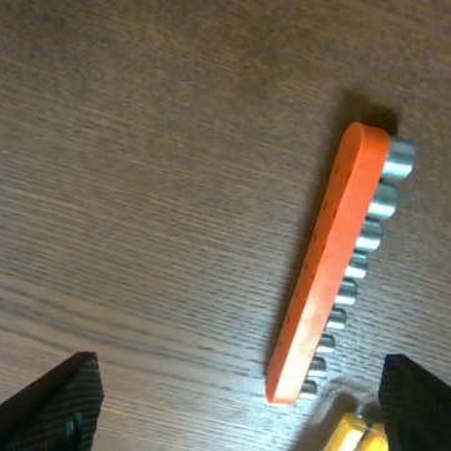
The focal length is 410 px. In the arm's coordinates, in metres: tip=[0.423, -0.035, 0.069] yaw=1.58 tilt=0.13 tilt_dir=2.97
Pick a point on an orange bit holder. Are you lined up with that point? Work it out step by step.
Orange bit holder: pixel (362, 150)
Where the gripper would land: (232, 252)
Error right in the picture: about 0.044 m
Error up in the picture: about 0.044 m
Picture right, in the arm's axes = (cos(yaw), sin(yaw)) = (cos(1.58), sin(1.58)) = (-0.009, 1.000)
Picture up, in the arm's axes = (-sin(yaw), cos(yaw)) = (-1.000, -0.009)
Move = error right * picture right + error up * picture up = 0.044 * (-0.009, 1.000) + 0.044 * (-1.000, -0.009) = (-0.044, 0.044) m
Goal = tip + move = (0.423, -0.035) + (-0.044, 0.044) = (0.379, 0.009) m
Distance to move = sqrt((-0.044)^2 + 0.044^2) = 0.062 m
Lined up (within 0.02 m)? 0.062 >= 0.02, so no
